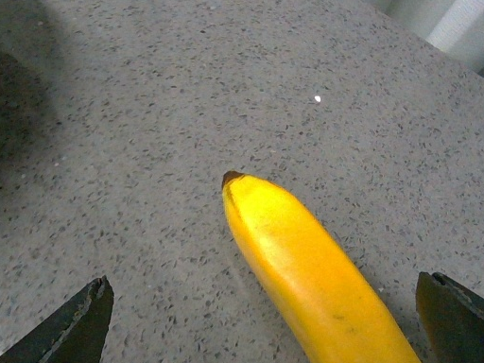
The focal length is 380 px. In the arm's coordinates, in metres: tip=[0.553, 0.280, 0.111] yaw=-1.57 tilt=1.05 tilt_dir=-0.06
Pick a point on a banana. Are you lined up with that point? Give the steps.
Banana: at (321, 296)
Spot straight below the gripper: (218, 335)
Gap right in the picture ≈ 0.034 m
Gap up in the picture ≈ 0.009 m
Picture right, in the arm's axes = (cos(yaw), sin(yaw)) = (cos(-1.57), sin(-1.57)) = (0.001, -1.000)
Picture up, in the arm's axes = (-sin(yaw), cos(yaw)) = (1.000, 0.001)
Move = gap right × picture right + gap up × picture up = 0.034 × (0.001, -1.000) + 0.009 × (1.000, 0.001) = (0.009, -0.034) m
Target = tip + move = (0.553, 0.280) + (0.009, -0.034) = (0.562, 0.246) m
Distance to move = √(0.009² + (-0.034)²) = 0.035 m
Lined up (within 0.02 m)? 0.035 ≥ 0.02, so no
